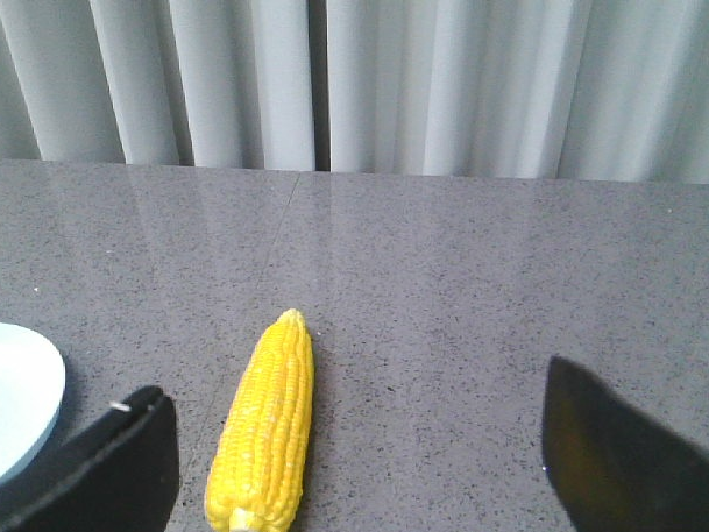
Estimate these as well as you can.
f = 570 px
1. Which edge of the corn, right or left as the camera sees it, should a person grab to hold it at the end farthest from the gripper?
Left.
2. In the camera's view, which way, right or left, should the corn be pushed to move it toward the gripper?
Right.
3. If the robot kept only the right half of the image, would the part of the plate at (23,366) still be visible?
No.
